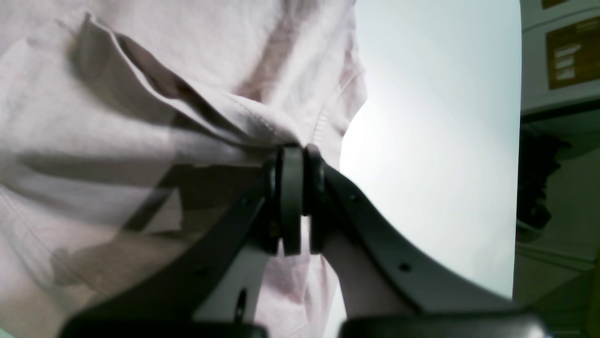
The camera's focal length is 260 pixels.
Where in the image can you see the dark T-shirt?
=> not in the image
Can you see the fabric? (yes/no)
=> yes
